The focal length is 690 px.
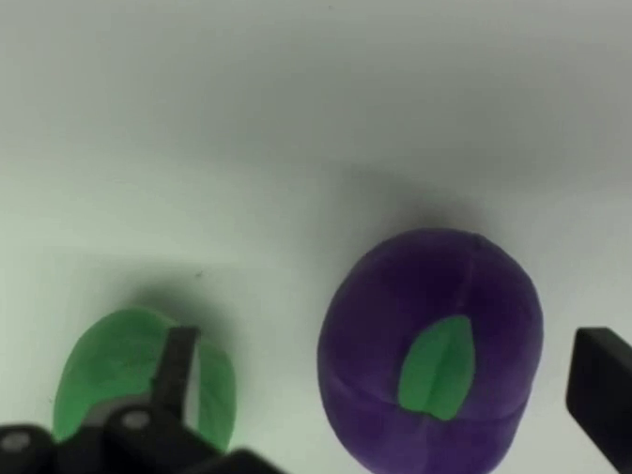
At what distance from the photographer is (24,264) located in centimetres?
25.3

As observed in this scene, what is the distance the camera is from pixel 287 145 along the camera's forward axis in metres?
0.240

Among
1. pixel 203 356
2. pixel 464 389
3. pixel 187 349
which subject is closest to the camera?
pixel 187 349

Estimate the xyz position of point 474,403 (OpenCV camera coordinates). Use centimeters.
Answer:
(4.1, 4.3, 18.2)

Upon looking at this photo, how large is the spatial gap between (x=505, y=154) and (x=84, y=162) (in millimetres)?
146

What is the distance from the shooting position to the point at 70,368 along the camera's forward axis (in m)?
0.218

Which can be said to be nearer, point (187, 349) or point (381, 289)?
point (187, 349)

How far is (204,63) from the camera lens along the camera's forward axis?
236mm

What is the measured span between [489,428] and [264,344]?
9.4 cm

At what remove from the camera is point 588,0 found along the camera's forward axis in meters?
0.227

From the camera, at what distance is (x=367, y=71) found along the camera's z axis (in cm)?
23.4

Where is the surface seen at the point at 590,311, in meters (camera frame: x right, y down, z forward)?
(0.093, 0.026, 0.245)

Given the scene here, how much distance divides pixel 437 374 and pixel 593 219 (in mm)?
94

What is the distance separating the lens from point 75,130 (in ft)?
0.796

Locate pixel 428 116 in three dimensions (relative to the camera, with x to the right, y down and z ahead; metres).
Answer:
(0.037, -0.040, 0.235)

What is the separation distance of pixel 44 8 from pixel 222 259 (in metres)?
0.107

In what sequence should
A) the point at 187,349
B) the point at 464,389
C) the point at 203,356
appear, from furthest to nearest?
the point at 203,356 → the point at 464,389 → the point at 187,349

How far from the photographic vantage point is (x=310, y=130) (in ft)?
0.782

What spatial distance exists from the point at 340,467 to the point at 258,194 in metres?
0.108

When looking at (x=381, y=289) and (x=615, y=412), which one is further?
(x=381, y=289)

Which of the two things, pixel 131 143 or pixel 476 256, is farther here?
pixel 131 143

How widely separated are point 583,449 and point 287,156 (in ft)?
0.487

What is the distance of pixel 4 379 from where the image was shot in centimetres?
26.3
